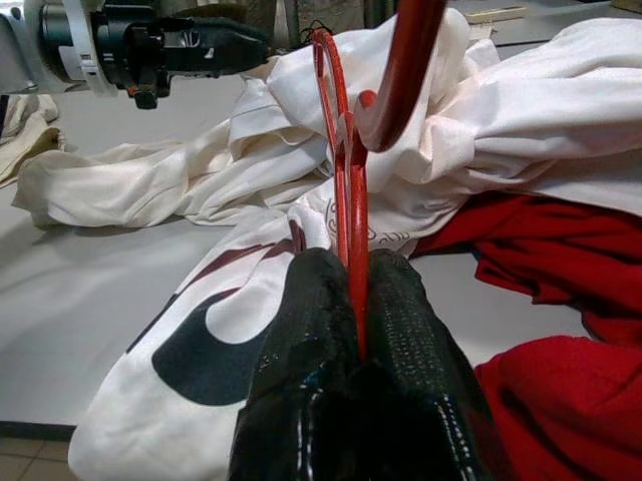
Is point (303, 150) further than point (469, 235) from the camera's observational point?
Yes

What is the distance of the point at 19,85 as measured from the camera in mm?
260

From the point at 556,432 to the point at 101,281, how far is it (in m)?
0.29

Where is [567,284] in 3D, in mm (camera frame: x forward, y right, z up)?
(199, 121, -22)

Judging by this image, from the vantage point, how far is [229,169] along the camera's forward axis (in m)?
0.33

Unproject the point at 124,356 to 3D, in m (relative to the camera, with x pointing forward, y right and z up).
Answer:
(0.198, -0.095, -0.057)

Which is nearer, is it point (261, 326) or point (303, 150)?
point (261, 326)

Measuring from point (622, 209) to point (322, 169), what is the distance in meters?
0.19

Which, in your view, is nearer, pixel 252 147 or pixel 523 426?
pixel 523 426

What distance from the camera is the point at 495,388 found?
15.4 centimetres

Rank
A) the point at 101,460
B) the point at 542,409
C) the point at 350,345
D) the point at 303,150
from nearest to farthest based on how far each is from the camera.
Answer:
the point at 350,345 → the point at 542,409 → the point at 101,460 → the point at 303,150

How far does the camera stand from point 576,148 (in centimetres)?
19.8

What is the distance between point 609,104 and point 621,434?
0.14 m

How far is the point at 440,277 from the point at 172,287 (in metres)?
0.18

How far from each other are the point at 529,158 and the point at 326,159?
0.14m

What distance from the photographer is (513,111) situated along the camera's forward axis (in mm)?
205

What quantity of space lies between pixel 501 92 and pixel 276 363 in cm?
21.3

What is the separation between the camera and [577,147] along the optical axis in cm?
19.7

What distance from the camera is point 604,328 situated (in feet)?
0.61

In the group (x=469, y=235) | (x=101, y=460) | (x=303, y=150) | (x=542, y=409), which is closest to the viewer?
(x=542, y=409)

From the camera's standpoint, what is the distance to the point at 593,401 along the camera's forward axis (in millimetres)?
118

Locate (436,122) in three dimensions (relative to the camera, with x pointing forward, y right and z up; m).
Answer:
(0.210, 0.060, 0.060)

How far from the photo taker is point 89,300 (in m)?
0.29
